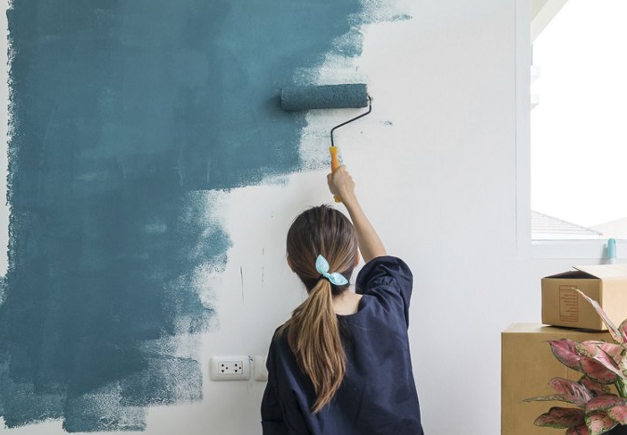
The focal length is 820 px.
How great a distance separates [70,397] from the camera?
2.54 metres

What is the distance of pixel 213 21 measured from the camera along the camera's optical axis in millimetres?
2664

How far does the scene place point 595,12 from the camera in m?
2.89

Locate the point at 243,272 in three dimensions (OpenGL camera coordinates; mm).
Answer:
(-225, -178, -2601)

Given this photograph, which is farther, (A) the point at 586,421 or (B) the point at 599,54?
(B) the point at 599,54

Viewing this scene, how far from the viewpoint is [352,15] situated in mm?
2672

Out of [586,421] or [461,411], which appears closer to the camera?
[586,421]

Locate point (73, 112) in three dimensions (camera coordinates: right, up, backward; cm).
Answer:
(-77, 33, -262)

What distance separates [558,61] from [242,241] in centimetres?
122

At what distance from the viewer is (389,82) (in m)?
2.66

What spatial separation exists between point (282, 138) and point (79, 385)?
3.34 ft

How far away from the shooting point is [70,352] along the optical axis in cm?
256

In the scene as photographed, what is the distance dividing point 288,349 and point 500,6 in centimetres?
135

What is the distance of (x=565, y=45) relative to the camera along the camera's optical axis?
9.30 ft

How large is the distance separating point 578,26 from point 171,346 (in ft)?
5.69

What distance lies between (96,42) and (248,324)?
1026mm

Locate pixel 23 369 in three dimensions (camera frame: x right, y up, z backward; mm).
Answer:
(-925, -484, -2549)

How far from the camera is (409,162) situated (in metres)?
2.65

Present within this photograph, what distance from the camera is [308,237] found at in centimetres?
216

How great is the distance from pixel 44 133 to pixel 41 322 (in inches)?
23.7

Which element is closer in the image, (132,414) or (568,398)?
(568,398)
